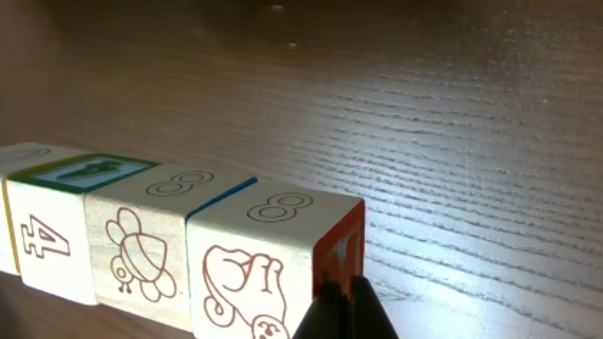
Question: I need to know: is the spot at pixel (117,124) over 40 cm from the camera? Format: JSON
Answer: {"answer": false}

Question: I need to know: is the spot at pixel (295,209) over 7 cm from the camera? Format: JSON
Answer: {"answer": true}

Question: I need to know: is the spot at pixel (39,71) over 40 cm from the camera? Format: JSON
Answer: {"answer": false}

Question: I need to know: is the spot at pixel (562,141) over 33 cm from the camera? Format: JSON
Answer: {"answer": false}

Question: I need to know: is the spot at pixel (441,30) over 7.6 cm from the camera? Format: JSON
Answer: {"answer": true}

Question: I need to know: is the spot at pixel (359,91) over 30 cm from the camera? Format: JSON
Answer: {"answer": false}

